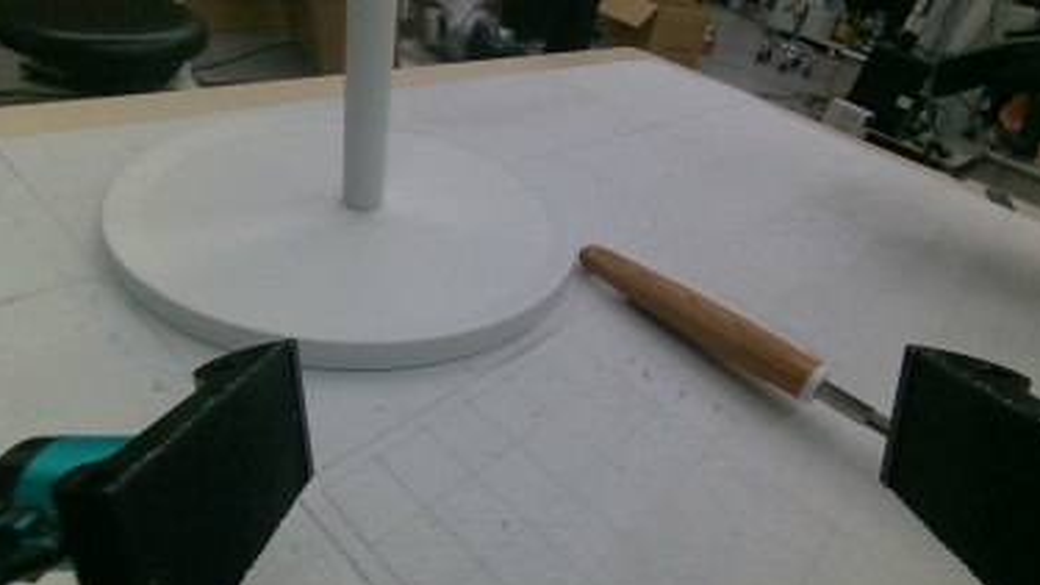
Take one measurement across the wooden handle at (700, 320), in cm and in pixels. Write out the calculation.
Actual size ≈ 12.0 cm
Endpoints: (580, 255), (816, 384)
Size in pixels = sqrt((816 - 580)^2 + (384 - 255)^2) = 269 px
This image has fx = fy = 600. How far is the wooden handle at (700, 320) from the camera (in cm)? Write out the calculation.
Depth = focal length * actual size / size in pixels = 600 * 12.0 / 269 = 26.8 cm
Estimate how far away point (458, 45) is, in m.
2.42
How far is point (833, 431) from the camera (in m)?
0.24
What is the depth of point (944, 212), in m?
0.48
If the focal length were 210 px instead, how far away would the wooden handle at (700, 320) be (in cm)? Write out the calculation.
Depth = focal length * actual size / size in pixels = 210 * 12.0 / 269 = 9.4 cm
